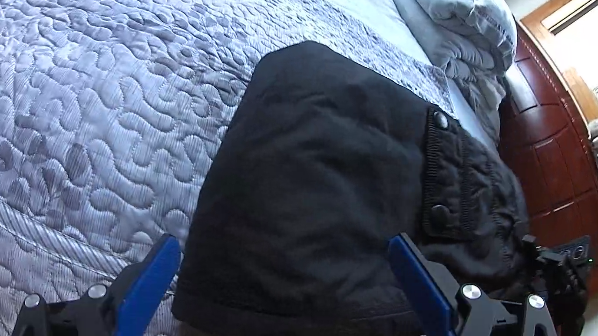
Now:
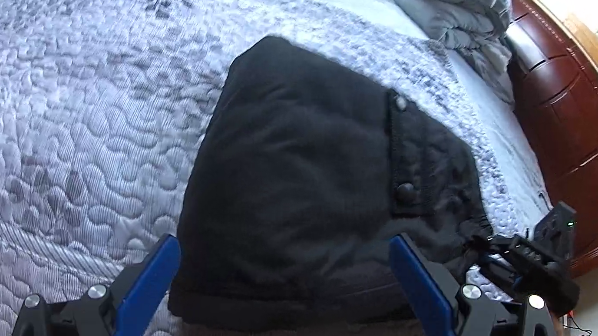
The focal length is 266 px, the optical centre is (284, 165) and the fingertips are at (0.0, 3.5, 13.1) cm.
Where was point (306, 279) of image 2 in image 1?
[323, 298]
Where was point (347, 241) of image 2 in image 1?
[370, 262]
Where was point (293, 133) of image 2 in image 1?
[327, 142]
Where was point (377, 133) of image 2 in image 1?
[413, 151]
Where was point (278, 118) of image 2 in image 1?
[312, 124]
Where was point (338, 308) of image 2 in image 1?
[351, 331]
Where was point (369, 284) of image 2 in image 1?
[386, 310]
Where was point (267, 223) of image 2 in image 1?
[288, 235]
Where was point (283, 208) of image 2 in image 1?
[307, 220]
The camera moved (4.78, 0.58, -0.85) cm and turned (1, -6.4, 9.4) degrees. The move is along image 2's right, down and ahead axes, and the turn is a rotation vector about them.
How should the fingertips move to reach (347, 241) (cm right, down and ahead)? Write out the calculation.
Match in image 1: (370, 262)
Lens distortion: small
With the camera's turn undone = (370, 262) rotated by (-1, 6.4, -9.4) degrees = (421, 253)
Parallax in x = 421 - 347 = 74 px
Pixels from centre = 421 - 284 = 137 px
Depth = (focal length * move right - pixels from centre * move ahead) / parallax = (266 * 4.78 - 137 * (-0.85)) / 74 = (1271.48 - (-116.45)) / 74 = 1387.93 / 74 = 18.8 cm
Right of the camera: about 4.6 cm
Down from the camera: about 5.6 cm
From the fingertips = (right, down, depth) - fingertips = (4.6, 5.6, 18.8) - (0.0, 3.5, 13.1) = (4.6, 2.1, 5.7) cm
Between the fingers? no
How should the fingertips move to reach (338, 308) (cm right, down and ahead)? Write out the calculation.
Match in image 1: (351, 331)
Lens distortion: too large to triangulate
Depth: about 16.5 cm
Right of the camera: about 3.7 cm
Down from the camera: about 10.1 cm
From the fingertips = (right, down, depth) - fingertips = (3.7, 10.1, 16.5) - (0.0, 3.5, 13.1) = (3.7, 6.6, 3.4) cm
Between the fingers? no
